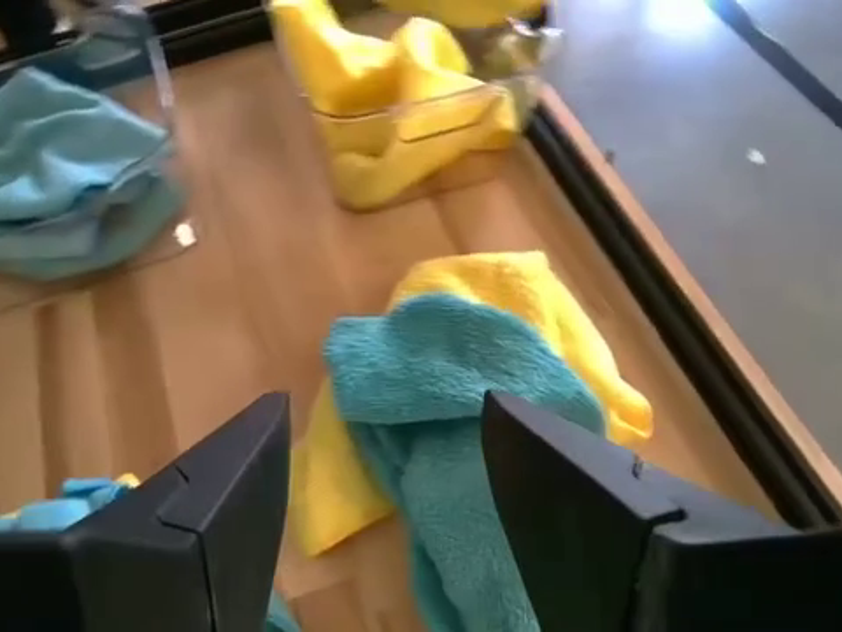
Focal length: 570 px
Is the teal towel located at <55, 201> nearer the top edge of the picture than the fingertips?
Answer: Yes.
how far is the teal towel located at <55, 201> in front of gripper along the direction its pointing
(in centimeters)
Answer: The teal towel located at <55, 201> is 28.4 cm ahead.
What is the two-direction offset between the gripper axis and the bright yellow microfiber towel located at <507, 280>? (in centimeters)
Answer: To center the bright yellow microfiber towel located at <507, 280> on the tool axis, the gripper moves 9.8 cm to the right and 5.3 cm down.
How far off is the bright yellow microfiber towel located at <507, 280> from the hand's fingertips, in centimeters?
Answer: It's 28.6 cm.
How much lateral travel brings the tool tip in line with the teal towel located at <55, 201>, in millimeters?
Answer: I'd say 203 mm to the left.
